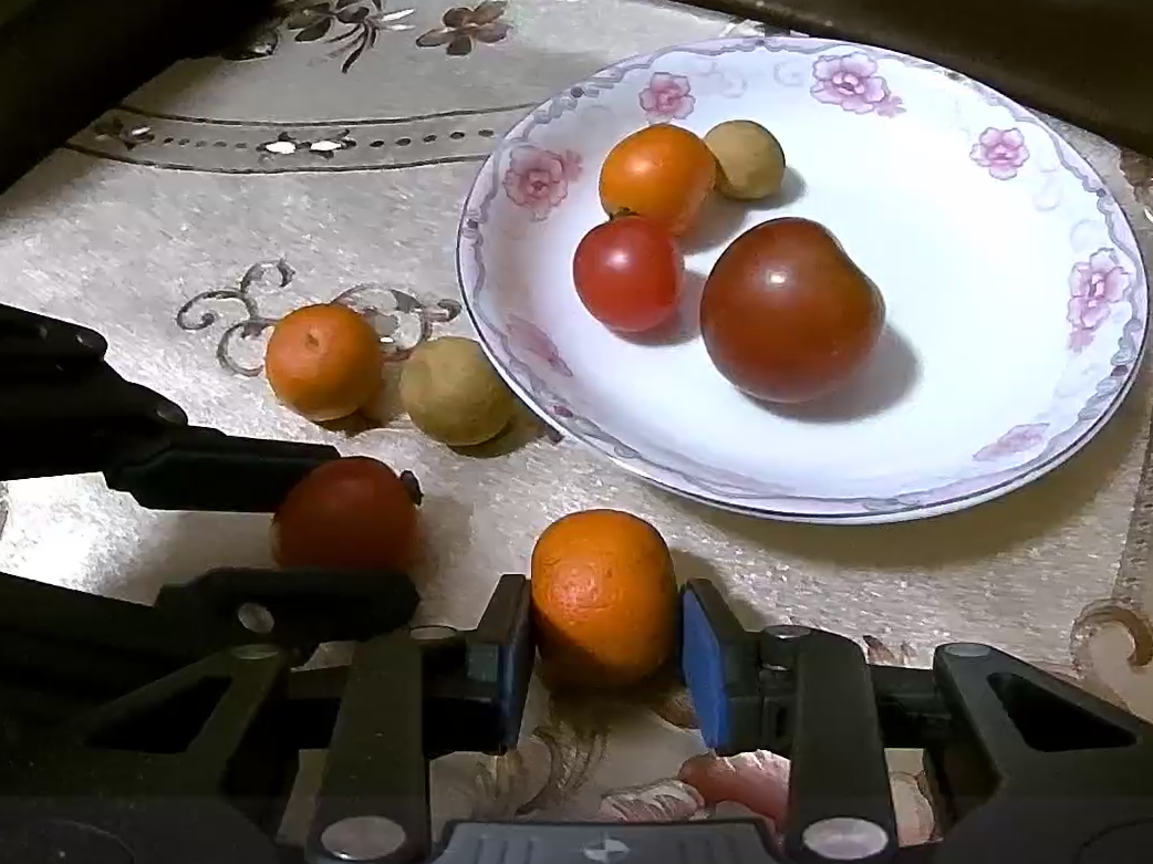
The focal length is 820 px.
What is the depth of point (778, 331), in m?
0.17
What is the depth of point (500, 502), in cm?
19.1
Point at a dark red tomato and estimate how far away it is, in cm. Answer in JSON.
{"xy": [346, 511], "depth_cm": 16.5}
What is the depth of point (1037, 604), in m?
0.16
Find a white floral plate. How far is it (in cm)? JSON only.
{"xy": [1093, 395], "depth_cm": 15.9}
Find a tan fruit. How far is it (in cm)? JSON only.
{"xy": [457, 392], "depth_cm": 18.6}
